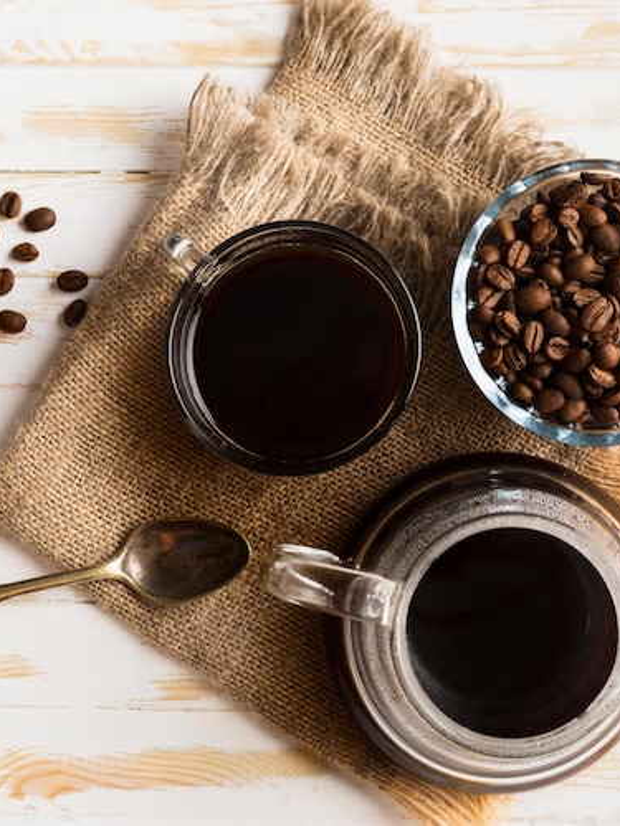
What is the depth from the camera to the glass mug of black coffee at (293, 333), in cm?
50.0
